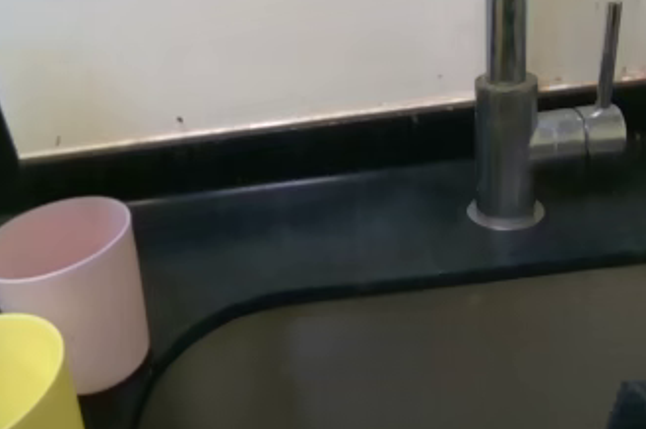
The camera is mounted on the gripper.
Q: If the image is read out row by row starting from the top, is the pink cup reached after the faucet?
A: Yes
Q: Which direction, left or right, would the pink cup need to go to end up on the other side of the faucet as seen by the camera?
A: Right
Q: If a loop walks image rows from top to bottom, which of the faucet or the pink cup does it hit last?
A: The pink cup
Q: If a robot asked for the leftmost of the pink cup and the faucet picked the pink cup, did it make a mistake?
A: No
